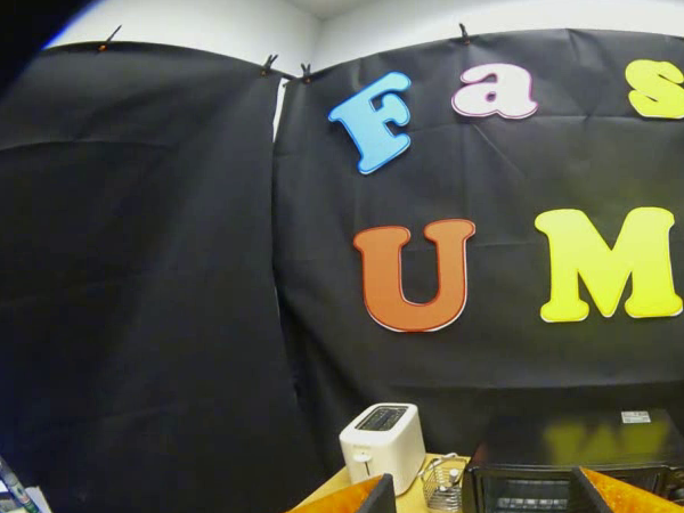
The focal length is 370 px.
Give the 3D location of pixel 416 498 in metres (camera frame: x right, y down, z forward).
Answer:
(0.096, 0.492, 0.517)

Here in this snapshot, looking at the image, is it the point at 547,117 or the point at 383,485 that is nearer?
the point at 383,485

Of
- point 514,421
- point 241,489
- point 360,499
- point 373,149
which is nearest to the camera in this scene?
point 360,499

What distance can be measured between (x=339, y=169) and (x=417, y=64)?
1.451 feet

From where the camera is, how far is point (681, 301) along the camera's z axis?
20.55 inches

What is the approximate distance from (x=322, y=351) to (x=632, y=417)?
2.499 feet

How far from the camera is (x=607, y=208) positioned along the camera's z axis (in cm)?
65.5

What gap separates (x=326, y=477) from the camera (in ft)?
2.982

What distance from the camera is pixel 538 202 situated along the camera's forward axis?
744mm

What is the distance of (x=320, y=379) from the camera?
95.3 cm

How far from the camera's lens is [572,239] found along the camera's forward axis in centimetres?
68.7

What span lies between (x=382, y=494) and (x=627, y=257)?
2.583ft

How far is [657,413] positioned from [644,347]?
251 mm

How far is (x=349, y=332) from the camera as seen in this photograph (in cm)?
90.5

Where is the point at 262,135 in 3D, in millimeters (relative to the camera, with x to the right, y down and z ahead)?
(-257, -396, 1001)

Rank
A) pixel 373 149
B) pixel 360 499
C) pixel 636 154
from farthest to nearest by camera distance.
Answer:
pixel 373 149 > pixel 636 154 > pixel 360 499

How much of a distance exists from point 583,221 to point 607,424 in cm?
51.6

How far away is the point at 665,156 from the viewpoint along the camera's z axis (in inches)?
23.01

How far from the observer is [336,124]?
1.078m

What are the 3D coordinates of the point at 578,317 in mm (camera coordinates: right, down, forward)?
(500, 139, 647)

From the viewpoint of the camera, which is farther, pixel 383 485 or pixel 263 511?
pixel 263 511

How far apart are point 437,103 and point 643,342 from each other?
0.876 metres

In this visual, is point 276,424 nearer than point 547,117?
No
